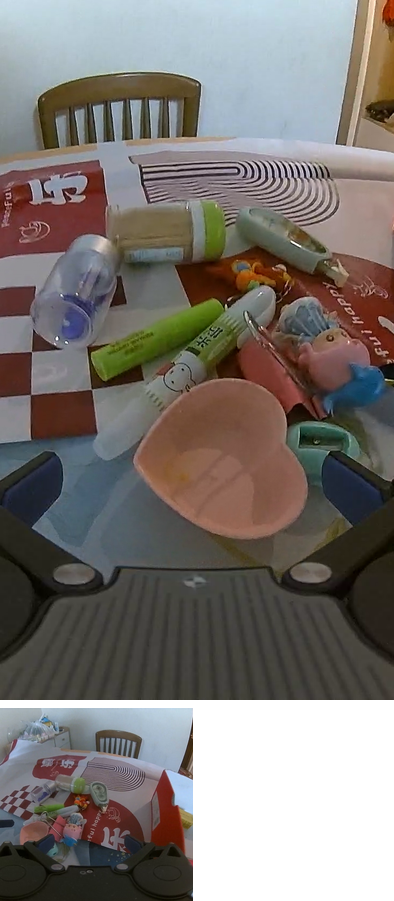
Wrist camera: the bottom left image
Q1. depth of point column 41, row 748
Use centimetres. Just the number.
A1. 59.5

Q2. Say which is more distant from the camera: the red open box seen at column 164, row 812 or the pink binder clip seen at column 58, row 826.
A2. pink binder clip

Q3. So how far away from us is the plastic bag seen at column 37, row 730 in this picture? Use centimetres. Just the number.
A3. 64.7

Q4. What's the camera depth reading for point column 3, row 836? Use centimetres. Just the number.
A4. 20.7

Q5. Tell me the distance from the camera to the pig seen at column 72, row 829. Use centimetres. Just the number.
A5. 20.6

